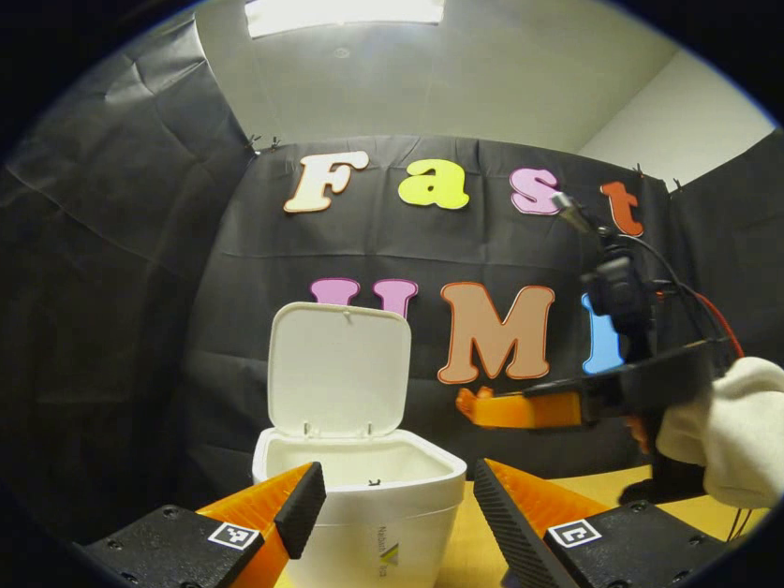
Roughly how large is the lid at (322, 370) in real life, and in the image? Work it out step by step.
Real size ≈ 17.9 cm
Opposite edges: (268, 367), (409, 375)
Size in the image = √((409 − 268)² + (375 − 367)²) = 141 px
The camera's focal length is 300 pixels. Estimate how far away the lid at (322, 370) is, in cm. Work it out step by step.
Depth = focal length × real size ÷ size in the image = 300 × 17.9 ÷ 141 = 38.1 cm
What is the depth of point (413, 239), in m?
0.79
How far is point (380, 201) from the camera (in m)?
0.82
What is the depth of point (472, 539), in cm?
39.8
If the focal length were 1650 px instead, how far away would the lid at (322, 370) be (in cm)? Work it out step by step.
Depth = focal length × real size ÷ size in the image = 1650 × 17.9 ÷ 141 = 209.5 cm
